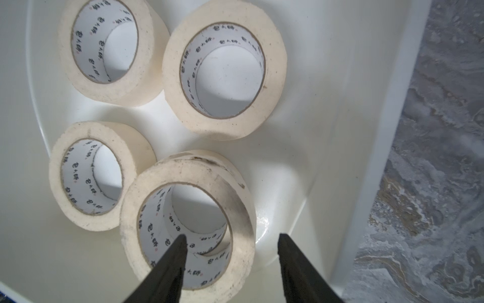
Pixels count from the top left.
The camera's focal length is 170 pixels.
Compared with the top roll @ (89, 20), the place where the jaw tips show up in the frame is lower.
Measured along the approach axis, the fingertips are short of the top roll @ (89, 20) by 16 cm.
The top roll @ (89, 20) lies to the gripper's left.
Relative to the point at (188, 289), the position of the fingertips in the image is higher.
